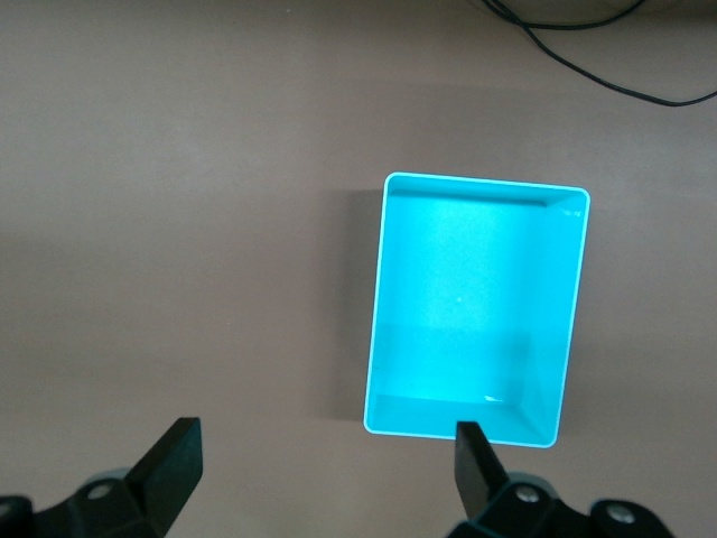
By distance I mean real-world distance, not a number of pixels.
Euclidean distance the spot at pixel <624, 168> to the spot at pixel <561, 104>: 12.6 cm.
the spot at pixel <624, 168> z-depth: 60.0 cm.
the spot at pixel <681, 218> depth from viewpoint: 60.5 cm.
